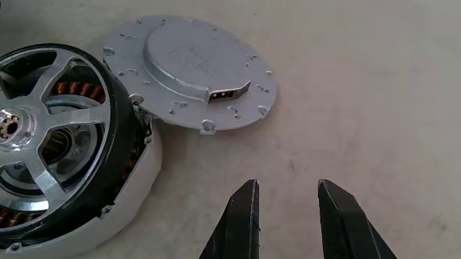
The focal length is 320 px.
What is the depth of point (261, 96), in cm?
17.3
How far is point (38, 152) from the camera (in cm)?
11.8
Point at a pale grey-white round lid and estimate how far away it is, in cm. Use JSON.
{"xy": [190, 73], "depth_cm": 15.5}
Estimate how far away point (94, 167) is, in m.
0.115
